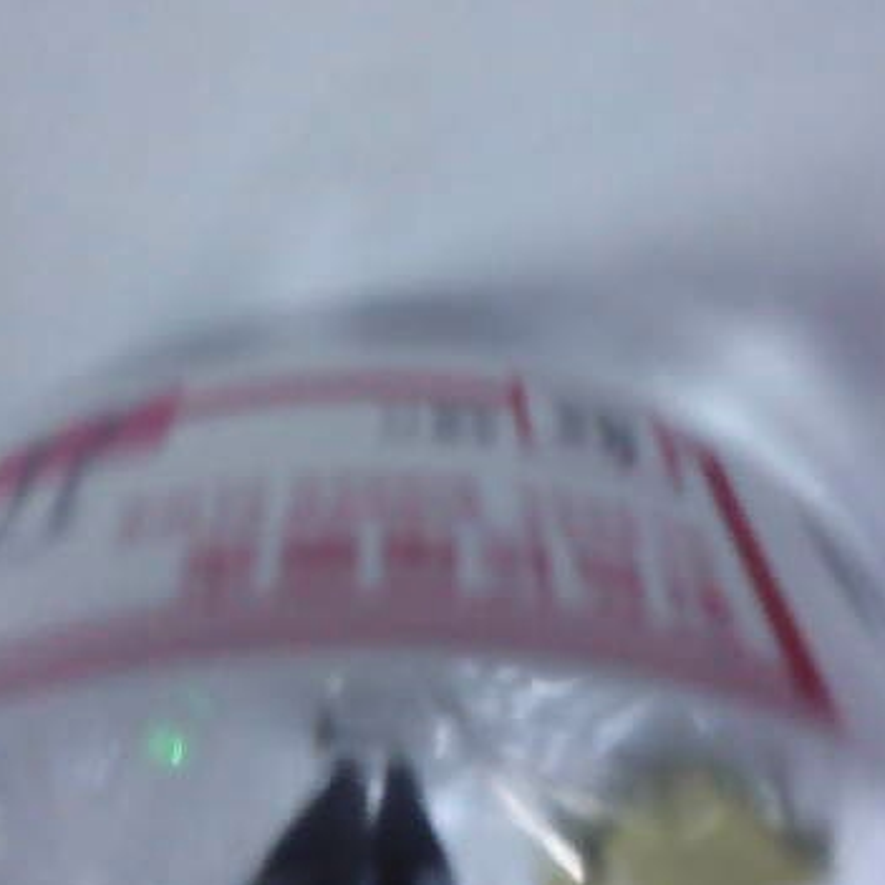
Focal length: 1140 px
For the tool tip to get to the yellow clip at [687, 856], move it 1.2 inches right, 1.0 inches down and 0.5 inches forward.
